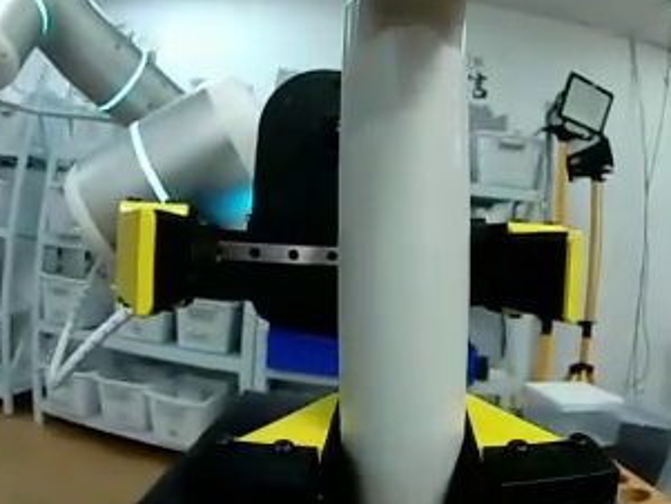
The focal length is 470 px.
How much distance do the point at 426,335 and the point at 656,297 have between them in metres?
2.893

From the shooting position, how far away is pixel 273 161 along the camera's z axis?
202 millimetres

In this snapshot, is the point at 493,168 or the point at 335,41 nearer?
the point at 493,168

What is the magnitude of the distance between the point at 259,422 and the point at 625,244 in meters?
2.448

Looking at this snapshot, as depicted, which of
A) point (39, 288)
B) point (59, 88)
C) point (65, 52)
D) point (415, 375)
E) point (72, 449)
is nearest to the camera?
point (415, 375)

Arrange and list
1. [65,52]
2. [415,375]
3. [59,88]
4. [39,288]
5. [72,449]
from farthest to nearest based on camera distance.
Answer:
[59,88]
[39,288]
[72,449]
[65,52]
[415,375]

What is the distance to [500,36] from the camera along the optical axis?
2.444 m

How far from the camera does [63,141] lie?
81.77 inches

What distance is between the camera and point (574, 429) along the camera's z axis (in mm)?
511

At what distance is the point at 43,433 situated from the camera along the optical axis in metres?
1.878

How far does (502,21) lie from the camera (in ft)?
8.036

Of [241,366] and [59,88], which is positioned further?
[59,88]

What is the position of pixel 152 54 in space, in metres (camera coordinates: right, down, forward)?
(-1.173, -1.192, 2.593)

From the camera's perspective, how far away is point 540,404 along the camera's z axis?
573mm

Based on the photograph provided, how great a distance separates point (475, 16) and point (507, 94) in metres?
0.537

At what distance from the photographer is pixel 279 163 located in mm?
202

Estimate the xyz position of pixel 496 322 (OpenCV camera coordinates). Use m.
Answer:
(0.824, 0.371, 2.326)

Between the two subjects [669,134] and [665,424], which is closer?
[665,424]

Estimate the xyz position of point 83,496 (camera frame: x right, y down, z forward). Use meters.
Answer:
(-0.997, 0.927, 1.442)

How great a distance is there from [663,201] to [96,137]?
10.360ft

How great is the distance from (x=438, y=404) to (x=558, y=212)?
1905 millimetres

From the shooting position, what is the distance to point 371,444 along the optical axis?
0.076 metres

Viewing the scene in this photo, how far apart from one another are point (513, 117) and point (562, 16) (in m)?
0.795
